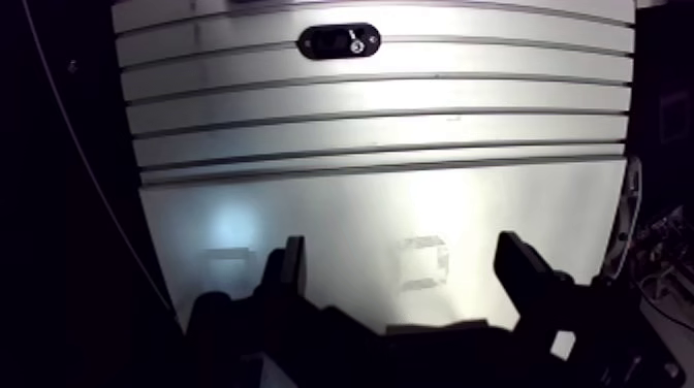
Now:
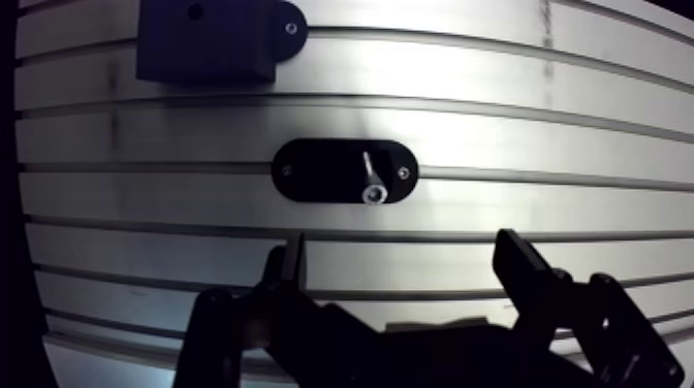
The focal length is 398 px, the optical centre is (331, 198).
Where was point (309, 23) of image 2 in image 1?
out of view
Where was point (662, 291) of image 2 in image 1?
[566, 122]
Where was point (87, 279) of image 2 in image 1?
[175, 134]
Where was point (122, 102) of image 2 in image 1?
[199, 17]
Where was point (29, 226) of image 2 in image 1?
[129, 109]
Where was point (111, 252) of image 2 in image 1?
[194, 111]
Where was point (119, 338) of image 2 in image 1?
[197, 173]
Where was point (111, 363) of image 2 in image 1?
[192, 192]
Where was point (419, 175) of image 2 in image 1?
[381, 43]
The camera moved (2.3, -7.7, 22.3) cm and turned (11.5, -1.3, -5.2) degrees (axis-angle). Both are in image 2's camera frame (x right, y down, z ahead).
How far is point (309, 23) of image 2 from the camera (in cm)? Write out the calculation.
In image 1: out of view, so can't triangulate
Estimated depth ≈ 26.5 cm
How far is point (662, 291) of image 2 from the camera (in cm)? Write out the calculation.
In image 1: (566, 122)
Lens distortion: too large to triangulate
Estimated depth ≈ 30.8 cm
